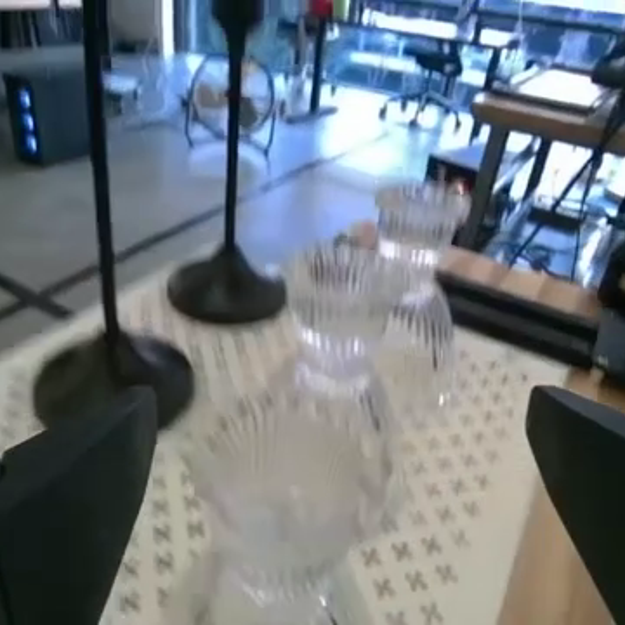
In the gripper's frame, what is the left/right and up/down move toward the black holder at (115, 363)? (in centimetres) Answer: 9.0 centimetres to the left; 4.8 centimetres down.
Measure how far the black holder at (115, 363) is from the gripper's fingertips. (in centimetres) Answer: 16.5 centimetres.
